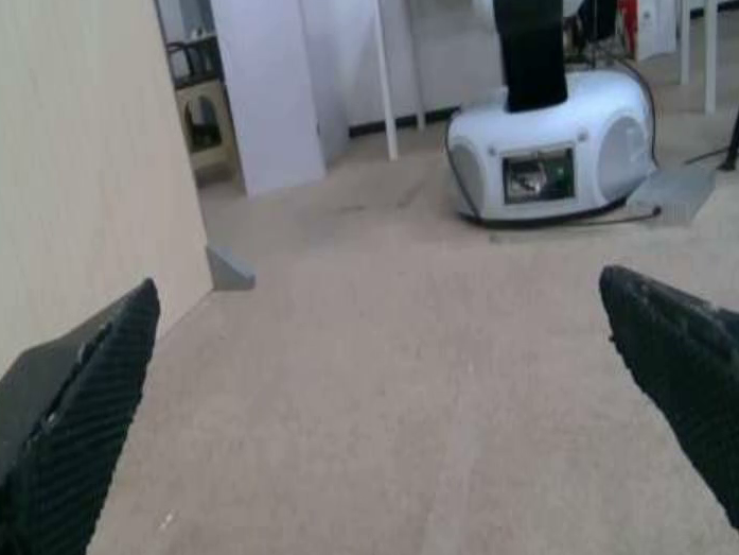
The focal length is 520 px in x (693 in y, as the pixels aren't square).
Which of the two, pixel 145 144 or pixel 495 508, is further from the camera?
pixel 145 144

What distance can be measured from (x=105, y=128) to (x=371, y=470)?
795 mm

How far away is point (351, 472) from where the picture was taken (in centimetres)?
76.9

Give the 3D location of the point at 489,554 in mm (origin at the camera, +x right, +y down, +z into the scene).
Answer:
(139, 243, 619)

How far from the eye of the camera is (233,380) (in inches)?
40.49

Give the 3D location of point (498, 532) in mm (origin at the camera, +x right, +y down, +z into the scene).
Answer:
(156, 232, 642)

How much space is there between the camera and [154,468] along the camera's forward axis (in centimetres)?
85.2

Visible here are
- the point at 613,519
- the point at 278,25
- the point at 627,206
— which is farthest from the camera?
the point at 278,25

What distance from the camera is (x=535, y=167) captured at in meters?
1.31

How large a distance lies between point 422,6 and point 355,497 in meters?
2.13

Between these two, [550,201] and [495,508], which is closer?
[495,508]

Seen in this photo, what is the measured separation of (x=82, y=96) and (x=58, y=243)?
0.788 feet

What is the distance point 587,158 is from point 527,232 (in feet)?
0.63

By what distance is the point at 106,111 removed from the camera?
1.08 meters

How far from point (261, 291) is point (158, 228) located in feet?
0.96

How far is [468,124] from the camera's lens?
1.41 metres

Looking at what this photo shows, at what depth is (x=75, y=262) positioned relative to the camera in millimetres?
995

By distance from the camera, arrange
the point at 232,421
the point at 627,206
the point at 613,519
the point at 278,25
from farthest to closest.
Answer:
the point at 278,25, the point at 627,206, the point at 232,421, the point at 613,519

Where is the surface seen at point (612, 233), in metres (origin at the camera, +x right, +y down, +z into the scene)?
(0.568, -0.077, 1.252)

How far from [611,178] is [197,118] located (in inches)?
80.58

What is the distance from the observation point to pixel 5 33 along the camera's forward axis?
0.87 meters

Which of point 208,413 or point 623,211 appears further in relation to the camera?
point 623,211

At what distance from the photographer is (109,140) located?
3.555 ft
